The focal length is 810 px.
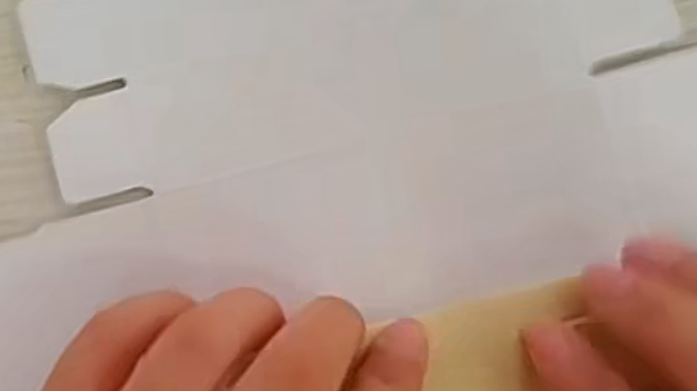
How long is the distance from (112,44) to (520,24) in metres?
0.10

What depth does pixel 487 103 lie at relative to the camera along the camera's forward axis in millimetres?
212

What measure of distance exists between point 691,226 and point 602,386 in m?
0.05

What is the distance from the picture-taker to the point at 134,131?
0.20 m

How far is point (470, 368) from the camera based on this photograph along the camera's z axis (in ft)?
0.68

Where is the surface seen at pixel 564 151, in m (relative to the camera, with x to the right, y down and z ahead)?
(0.051, -0.011, 0.214)

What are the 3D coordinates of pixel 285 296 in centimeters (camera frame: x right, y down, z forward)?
(-1.7, 2.5, 20.6)

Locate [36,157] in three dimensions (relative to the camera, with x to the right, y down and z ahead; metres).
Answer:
(-0.083, -0.010, 0.202)

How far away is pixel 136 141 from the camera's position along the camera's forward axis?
203 mm

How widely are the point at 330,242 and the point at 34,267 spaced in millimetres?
76

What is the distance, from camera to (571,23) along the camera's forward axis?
0.704 feet

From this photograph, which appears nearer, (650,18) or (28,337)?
(28,337)

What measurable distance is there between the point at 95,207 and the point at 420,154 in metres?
0.08

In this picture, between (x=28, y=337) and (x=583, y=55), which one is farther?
(x=583, y=55)

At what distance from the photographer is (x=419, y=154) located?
212 mm

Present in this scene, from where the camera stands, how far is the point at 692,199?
21.8 cm

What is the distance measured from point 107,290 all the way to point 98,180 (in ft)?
0.09

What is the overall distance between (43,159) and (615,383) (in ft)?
0.47

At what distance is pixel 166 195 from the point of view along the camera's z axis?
8.04 inches

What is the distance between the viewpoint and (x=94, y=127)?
202 mm
